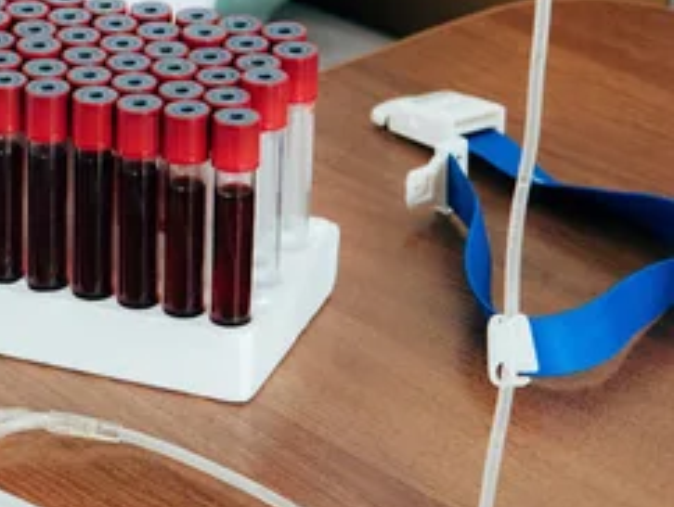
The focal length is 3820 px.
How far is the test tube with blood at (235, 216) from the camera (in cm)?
131.1
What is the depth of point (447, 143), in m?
1.493
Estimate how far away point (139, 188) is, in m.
1.324
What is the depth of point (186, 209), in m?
1.316
